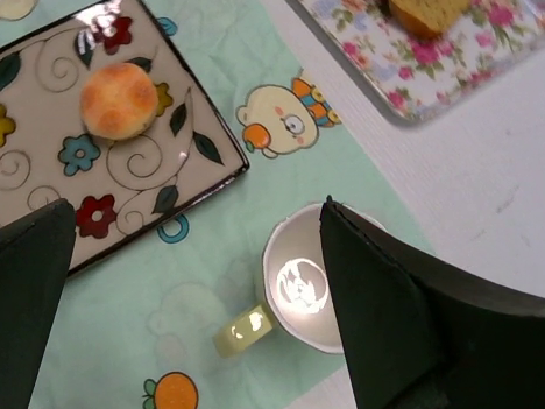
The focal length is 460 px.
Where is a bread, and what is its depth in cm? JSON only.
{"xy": [119, 94], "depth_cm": 36.5}
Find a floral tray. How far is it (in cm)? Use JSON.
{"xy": [515, 14], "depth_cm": 44.4}
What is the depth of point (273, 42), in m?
0.435
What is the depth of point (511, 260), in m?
0.370
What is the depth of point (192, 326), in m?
0.352
